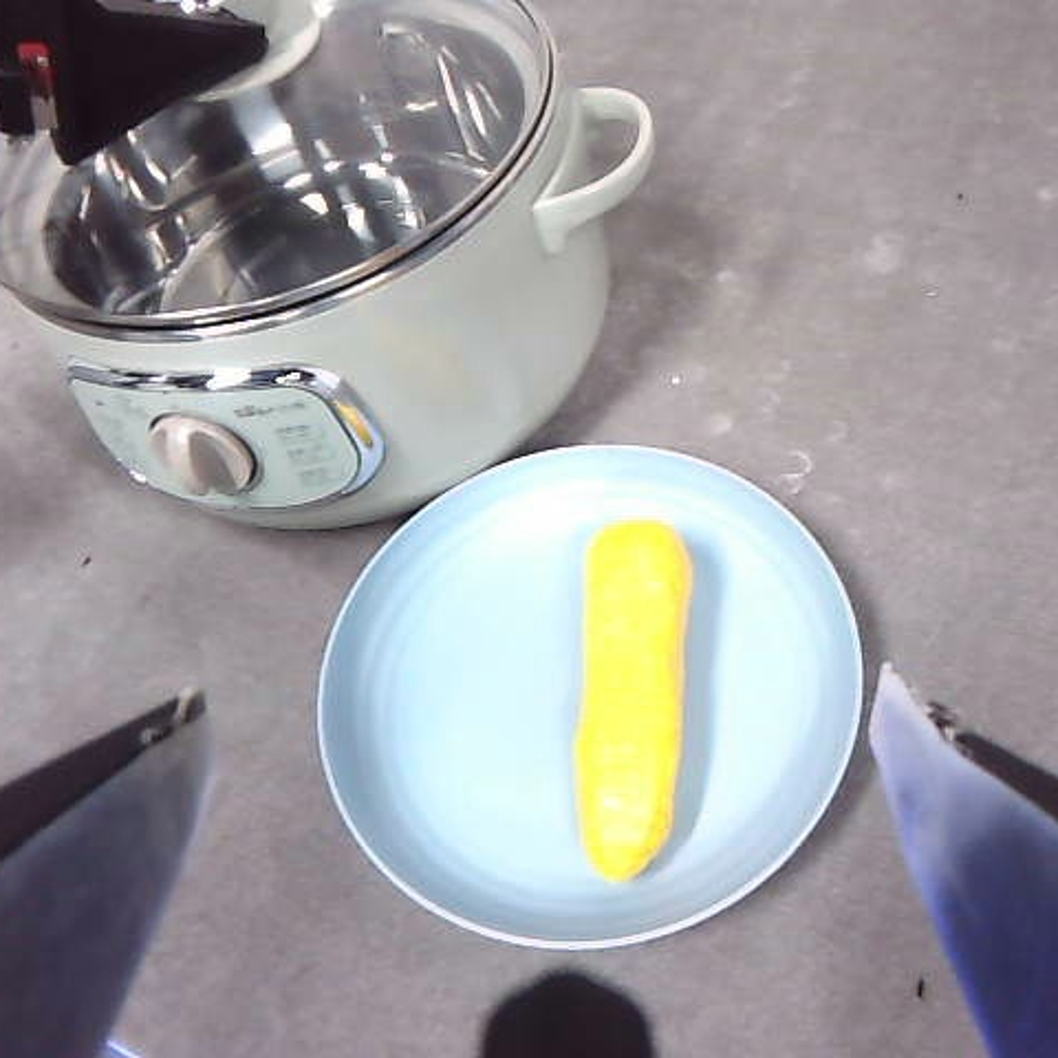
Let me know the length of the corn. 5.0 inches or so.
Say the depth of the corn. Close to 13.4 inches.
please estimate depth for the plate 14.9 inches or so.
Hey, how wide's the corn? About 1.3 inches.
